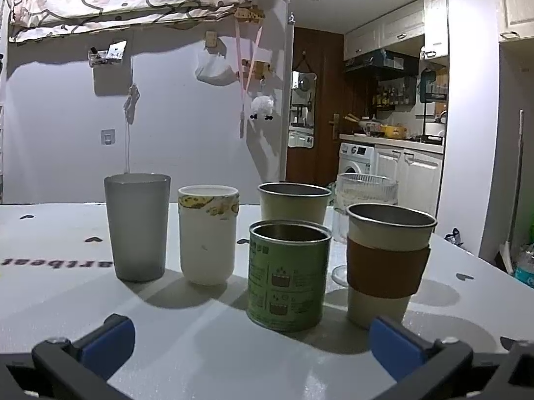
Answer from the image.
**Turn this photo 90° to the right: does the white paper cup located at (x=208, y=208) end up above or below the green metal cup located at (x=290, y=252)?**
above

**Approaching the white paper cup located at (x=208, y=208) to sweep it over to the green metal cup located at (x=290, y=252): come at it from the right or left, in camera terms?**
left

